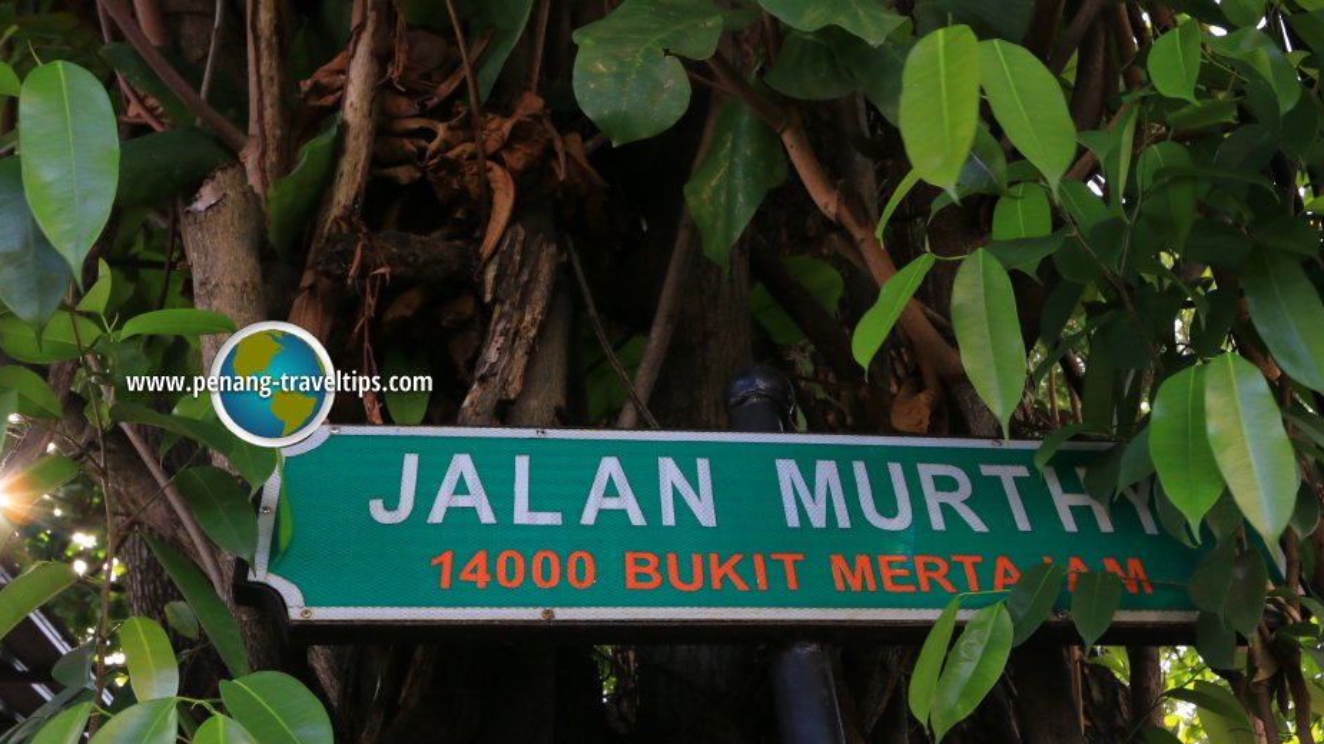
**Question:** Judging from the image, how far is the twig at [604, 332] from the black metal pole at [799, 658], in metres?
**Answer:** 0.66 meters

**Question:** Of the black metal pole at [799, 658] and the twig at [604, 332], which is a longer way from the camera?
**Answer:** the twig

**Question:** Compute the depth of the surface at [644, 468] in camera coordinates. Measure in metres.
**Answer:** 2.16 meters

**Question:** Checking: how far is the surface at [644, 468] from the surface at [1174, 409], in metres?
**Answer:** 0.55 meters

